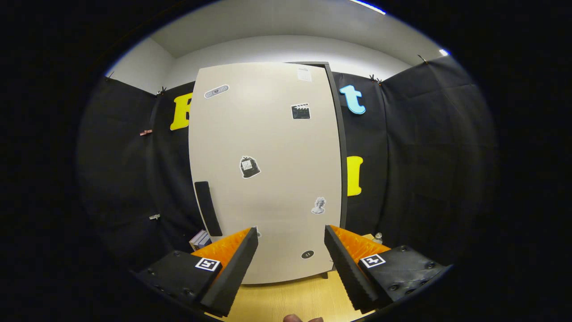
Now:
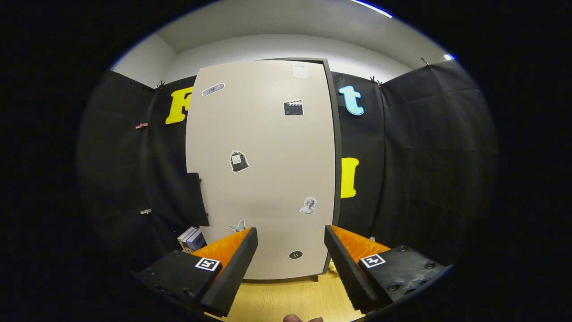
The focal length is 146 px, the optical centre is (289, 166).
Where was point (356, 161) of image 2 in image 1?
[361, 159]
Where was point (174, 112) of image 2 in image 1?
[178, 117]
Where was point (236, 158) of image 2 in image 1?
[246, 164]
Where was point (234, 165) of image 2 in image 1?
[245, 171]
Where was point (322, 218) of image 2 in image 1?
[331, 217]
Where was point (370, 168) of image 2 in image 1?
[374, 166]
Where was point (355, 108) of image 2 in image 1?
[357, 108]
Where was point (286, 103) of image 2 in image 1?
[293, 107]
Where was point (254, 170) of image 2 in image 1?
[264, 173]
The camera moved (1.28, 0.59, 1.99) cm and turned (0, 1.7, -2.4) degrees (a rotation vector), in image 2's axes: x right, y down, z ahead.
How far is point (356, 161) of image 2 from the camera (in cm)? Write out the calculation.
Match in image 1: (361, 159)
Lens distortion: too large to triangulate
Depth: about 90.6 cm
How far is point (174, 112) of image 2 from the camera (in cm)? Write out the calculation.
Match in image 1: (178, 117)
Lens distortion: too large to triangulate
Depth: about 63.8 cm
